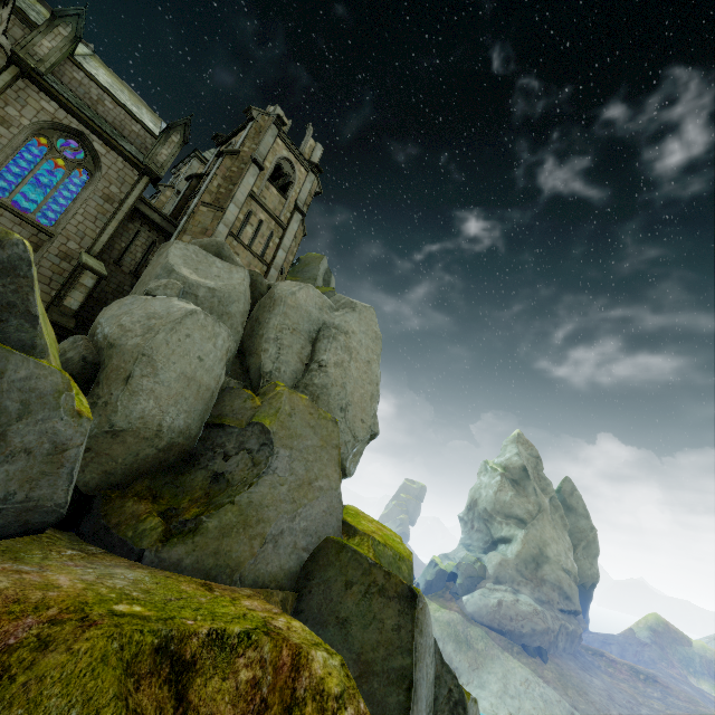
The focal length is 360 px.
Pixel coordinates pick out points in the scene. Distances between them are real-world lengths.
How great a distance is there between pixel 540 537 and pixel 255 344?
1980 inches

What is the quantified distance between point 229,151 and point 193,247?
10.2 meters

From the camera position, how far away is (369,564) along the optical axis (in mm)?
10938

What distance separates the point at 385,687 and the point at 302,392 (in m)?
11.3

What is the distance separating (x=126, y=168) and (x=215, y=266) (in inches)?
335

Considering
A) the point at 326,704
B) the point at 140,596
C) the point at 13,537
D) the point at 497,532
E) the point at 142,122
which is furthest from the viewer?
the point at 497,532

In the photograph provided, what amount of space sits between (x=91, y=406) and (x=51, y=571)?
4.90m

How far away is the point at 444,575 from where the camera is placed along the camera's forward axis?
46.2m

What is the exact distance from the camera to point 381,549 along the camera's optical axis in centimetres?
1232

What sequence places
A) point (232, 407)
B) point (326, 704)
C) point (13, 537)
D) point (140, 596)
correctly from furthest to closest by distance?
point (232, 407)
point (13, 537)
point (140, 596)
point (326, 704)

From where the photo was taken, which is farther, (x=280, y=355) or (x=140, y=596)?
(x=280, y=355)

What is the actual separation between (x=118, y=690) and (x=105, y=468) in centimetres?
742

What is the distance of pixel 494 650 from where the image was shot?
37531 mm

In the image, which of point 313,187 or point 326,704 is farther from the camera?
point 313,187

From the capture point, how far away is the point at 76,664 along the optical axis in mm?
4699

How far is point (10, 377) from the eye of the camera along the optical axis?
689 centimetres

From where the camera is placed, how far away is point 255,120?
25359 millimetres

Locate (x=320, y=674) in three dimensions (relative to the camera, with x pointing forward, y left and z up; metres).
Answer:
(6.38, 0.67, -5.65)

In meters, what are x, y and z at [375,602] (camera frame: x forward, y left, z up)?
(10.04, -0.52, -6.89)

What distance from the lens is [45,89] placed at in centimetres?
1691

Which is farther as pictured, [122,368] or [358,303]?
[358,303]

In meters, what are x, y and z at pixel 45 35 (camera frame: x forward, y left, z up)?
(16.94, 14.79, 15.27)

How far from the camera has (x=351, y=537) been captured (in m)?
12.5
